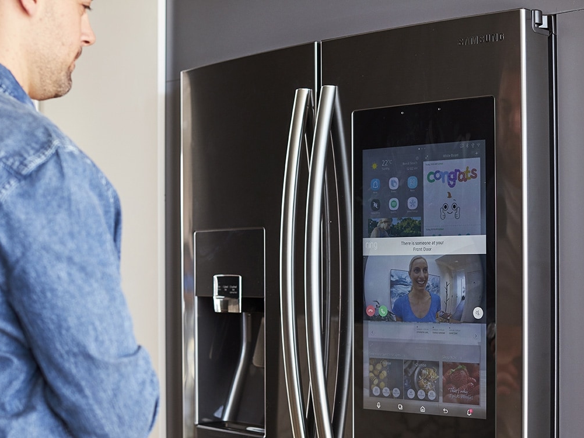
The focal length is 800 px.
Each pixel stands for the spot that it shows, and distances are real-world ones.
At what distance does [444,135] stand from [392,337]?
0.39 meters

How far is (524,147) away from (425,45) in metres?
0.29

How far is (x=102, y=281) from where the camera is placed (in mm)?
798

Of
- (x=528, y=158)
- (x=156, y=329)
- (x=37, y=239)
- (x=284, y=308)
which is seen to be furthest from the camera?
(x=156, y=329)

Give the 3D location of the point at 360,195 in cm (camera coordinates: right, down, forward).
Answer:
(14, -5, 159)

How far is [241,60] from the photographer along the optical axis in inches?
71.4

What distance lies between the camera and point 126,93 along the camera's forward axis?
216 centimetres

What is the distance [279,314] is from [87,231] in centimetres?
97

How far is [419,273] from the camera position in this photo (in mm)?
1492

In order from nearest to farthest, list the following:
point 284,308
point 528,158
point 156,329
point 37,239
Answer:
point 37,239 < point 528,158 < point 284,308 < point 156,329

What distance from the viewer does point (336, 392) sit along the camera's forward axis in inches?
62.6

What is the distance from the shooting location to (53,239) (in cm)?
77

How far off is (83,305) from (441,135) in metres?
0.88

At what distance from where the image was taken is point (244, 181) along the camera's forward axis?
1.79m

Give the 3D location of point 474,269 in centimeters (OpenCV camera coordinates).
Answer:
(33, 9, 142)

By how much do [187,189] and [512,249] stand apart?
0.84 m

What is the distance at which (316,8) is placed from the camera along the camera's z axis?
183cm

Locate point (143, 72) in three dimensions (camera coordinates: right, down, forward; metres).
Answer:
(-0.39, -0.39, 2.12)

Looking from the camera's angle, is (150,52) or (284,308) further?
(150,52)

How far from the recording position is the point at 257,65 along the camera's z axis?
178cm

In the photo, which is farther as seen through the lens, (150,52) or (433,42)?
(150,52)

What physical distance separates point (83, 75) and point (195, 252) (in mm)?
698

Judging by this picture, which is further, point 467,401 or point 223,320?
point 223,320
